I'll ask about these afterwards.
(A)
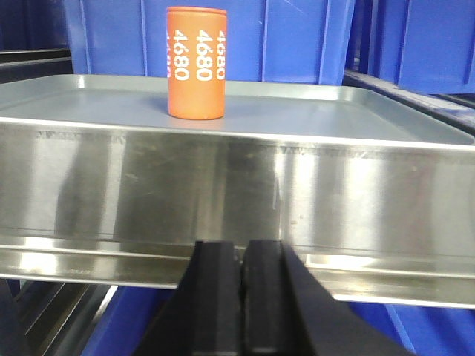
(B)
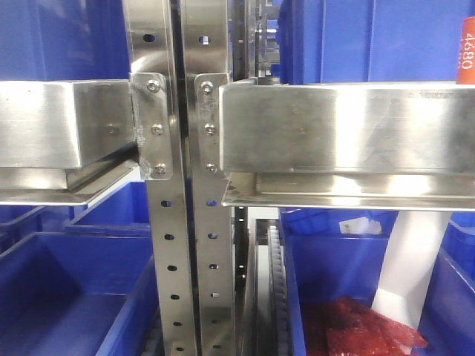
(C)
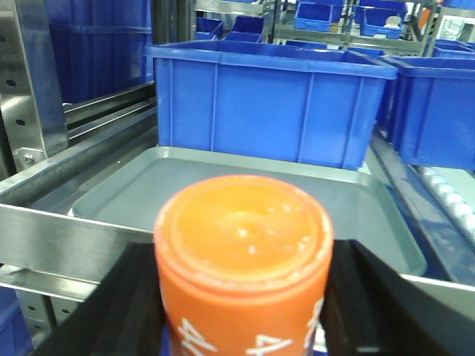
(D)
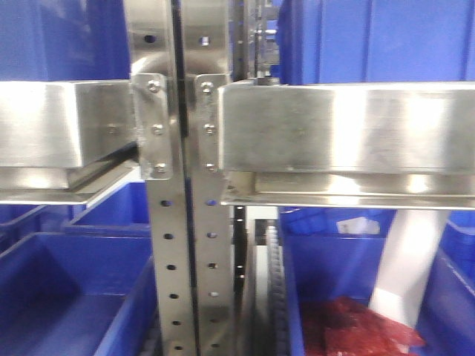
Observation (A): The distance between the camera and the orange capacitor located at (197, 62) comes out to 27.1 cm.
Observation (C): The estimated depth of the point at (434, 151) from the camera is 67.7 cm.
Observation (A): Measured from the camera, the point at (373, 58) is 59.3 cm away.
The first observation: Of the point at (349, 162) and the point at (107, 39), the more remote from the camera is the point at (107, 39).
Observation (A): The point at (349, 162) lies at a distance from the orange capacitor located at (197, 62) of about 13.7 cm.
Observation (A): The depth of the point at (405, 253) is 21.3 cm.
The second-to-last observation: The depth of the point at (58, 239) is 36.2 cm.
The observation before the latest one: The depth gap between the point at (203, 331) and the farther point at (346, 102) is 43.4 cm.
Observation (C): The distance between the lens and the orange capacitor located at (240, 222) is 9.6 cm.
